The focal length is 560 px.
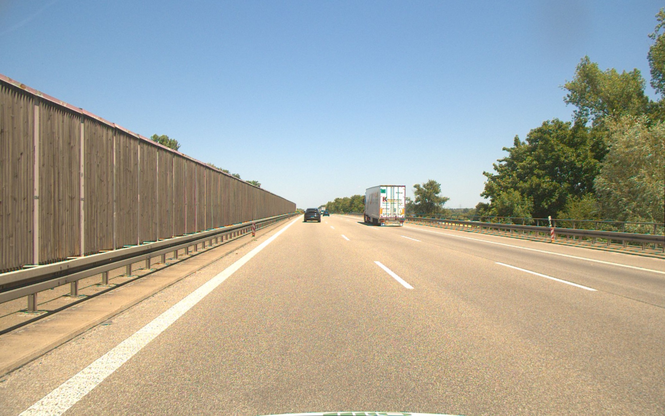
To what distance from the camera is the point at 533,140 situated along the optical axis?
51.3 meters

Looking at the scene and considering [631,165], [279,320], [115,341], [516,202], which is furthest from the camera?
[516,202]

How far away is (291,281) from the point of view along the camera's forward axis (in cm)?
1197

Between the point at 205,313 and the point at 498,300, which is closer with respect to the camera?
the point at 205,313

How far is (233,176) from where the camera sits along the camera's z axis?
35260mm

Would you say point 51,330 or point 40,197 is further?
point 40,197

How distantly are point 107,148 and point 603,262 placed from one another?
14.9 m

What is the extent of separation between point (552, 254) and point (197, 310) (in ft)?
52.4

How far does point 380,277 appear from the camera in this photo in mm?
12875

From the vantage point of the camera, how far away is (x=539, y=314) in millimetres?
8459

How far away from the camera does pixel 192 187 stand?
22.9 metres

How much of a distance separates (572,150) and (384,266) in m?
34.0

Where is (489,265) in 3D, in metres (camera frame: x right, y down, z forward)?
(4.31, 1.66, 15.90)

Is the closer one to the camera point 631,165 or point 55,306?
point 55,306

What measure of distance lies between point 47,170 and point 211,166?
16.8 m

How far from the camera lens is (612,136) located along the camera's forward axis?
30.2 meters

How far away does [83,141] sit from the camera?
1201 centimetres

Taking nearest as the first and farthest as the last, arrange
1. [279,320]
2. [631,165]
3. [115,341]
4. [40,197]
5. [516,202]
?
[115,341] < [279,320] < [40,197] < [631,165] < [516,202]

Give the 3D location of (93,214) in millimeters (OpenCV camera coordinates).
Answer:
(-5438, 204, 12447)

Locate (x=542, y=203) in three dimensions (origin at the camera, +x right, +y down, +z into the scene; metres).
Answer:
(16.54, -0.10, 45.30)

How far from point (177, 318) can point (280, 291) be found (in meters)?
2.86

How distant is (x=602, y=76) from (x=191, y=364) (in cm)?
7643

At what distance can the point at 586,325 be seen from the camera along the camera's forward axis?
25.3 ft
